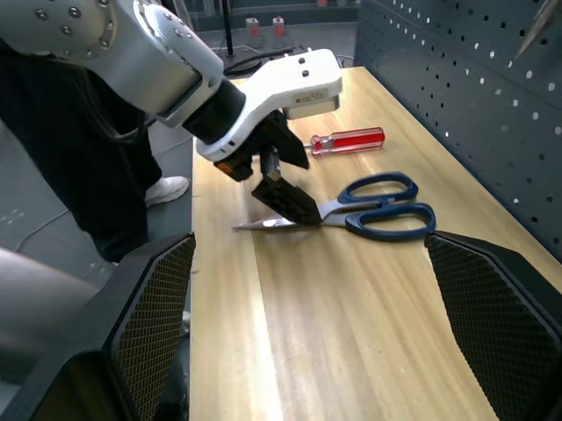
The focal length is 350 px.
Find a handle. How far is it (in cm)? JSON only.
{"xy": [356, 221], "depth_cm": 31.1}
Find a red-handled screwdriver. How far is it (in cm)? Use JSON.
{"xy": [365, 139], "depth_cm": 40.0}
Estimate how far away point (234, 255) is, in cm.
29.9
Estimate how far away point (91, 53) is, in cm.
20.9
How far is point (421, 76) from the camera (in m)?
0.446
